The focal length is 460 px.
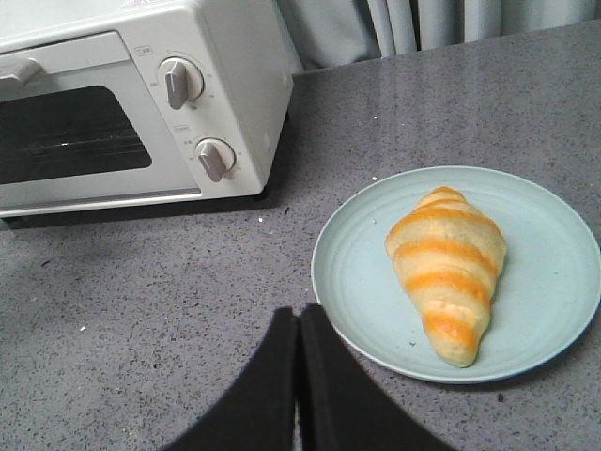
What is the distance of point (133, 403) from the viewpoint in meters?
0.339

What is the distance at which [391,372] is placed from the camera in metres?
0.308

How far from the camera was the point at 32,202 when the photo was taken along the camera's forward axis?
0.500 metres

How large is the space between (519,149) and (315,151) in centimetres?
20.8

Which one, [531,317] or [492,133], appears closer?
[531,317]

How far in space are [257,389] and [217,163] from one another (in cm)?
34.3

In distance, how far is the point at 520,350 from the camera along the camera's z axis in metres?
0.295

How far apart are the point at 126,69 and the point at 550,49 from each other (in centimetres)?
48.1

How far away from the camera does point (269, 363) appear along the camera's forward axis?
85mm

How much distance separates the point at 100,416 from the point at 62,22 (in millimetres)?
304

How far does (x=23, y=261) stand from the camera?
0.493 m

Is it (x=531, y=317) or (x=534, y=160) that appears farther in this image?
(x=534, y=160)

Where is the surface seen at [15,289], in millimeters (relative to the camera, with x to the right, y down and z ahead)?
(-288, 74, 462)

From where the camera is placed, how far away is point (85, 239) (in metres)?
0.496

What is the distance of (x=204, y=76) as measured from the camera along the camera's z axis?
363 millimetres

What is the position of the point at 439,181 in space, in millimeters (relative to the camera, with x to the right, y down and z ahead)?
(120, -30, 409)

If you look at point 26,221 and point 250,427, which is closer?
point 250,427

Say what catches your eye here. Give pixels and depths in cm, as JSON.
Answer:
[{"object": "bread", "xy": [450, 267], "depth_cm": 30.8}, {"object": "pale green plate", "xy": [362, 281], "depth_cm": 36.6}]
